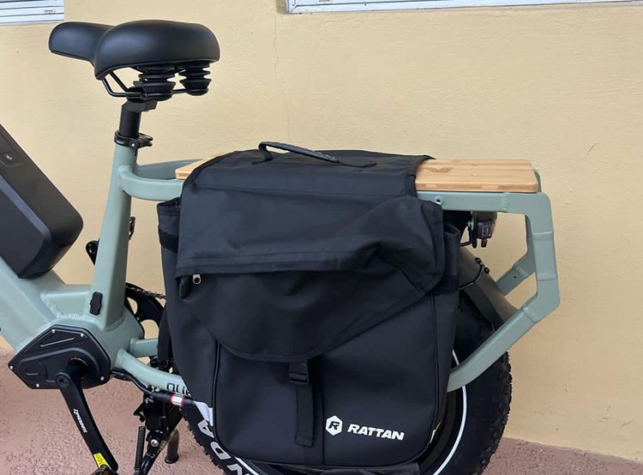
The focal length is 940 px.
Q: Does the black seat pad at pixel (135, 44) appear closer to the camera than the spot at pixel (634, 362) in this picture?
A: Yes.
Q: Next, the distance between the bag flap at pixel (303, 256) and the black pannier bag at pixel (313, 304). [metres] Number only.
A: 0.079
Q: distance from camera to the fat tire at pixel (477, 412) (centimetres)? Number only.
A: 146.6
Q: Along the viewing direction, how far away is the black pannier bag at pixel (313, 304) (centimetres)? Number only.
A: 131.4
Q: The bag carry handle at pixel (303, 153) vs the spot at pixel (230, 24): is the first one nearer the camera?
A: Yes.
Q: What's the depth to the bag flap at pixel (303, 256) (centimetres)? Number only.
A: 127.6
